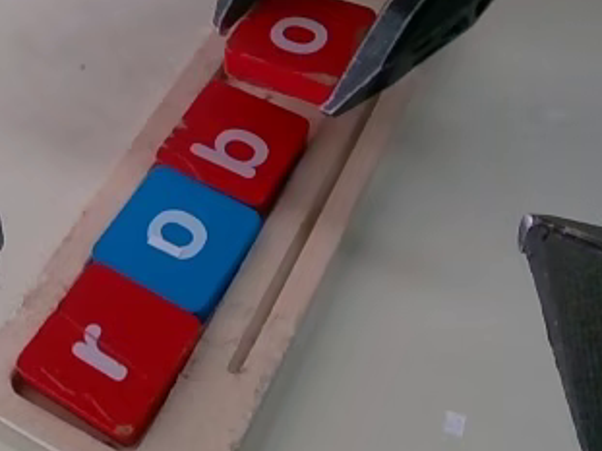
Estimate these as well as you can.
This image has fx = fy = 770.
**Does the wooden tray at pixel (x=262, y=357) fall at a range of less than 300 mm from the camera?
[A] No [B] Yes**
[B] Yes

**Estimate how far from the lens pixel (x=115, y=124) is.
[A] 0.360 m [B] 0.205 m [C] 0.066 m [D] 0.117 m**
[B] 0.205 m

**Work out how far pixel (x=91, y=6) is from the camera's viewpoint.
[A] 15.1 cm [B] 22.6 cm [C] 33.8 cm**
[B] 22.6 cm

